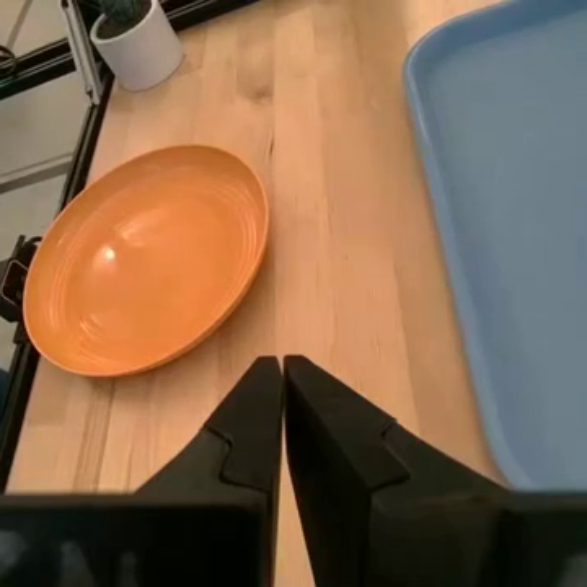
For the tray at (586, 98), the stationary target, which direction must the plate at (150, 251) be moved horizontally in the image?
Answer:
right
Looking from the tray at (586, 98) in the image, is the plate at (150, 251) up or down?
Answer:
down
